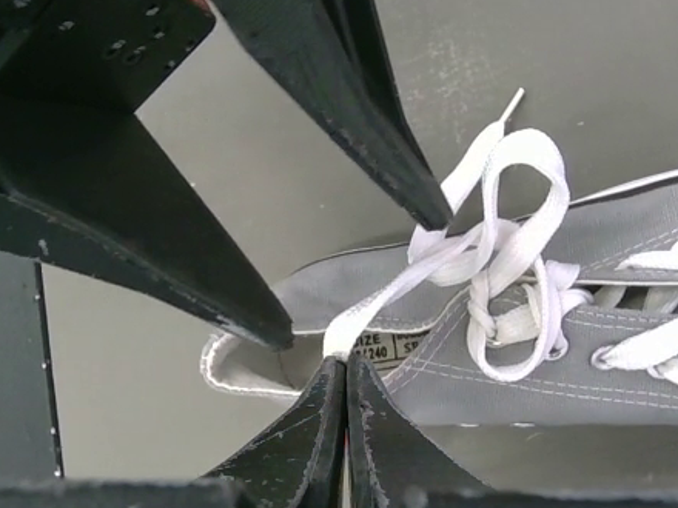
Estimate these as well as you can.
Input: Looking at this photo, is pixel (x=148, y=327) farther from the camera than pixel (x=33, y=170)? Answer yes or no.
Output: yes
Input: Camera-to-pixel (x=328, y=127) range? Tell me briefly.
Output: That's 122 mm.
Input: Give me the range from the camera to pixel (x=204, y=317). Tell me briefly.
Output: Around 149 mm.
